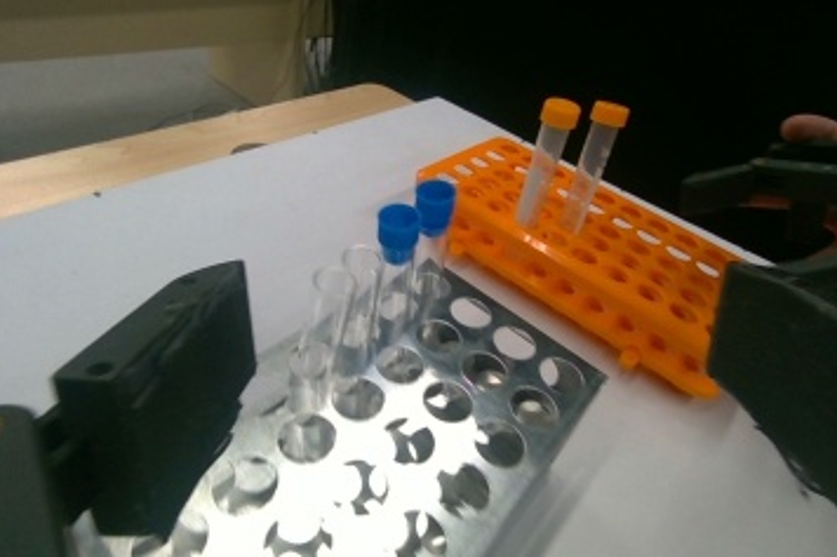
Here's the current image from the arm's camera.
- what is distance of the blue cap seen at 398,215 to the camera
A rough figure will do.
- 19 centimeters
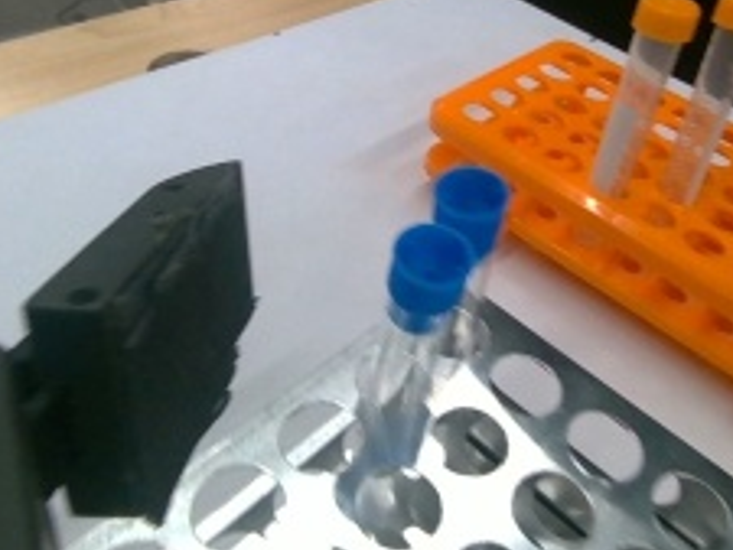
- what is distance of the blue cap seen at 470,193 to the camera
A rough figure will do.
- 15 centimeters
